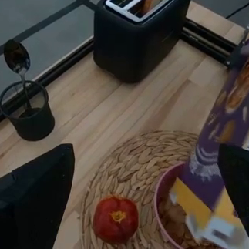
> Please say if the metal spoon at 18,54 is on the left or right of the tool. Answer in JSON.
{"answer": "left"}
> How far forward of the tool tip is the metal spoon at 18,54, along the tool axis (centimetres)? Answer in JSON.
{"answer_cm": 35.5}
